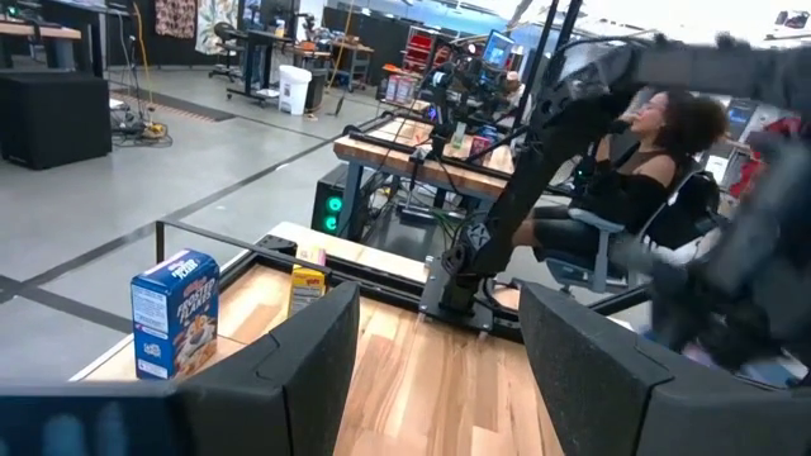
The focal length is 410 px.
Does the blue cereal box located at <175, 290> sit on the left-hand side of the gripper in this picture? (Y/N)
Y
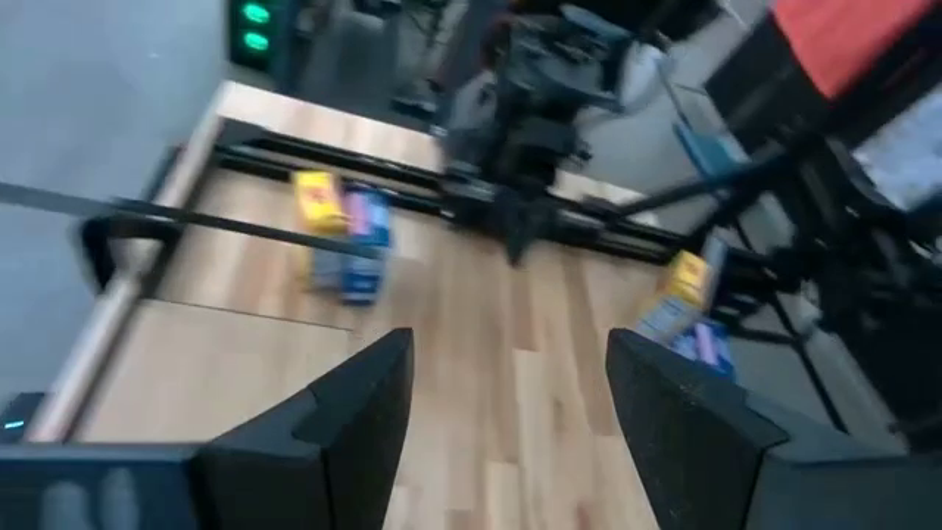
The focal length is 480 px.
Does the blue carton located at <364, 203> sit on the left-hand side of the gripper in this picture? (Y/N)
Y
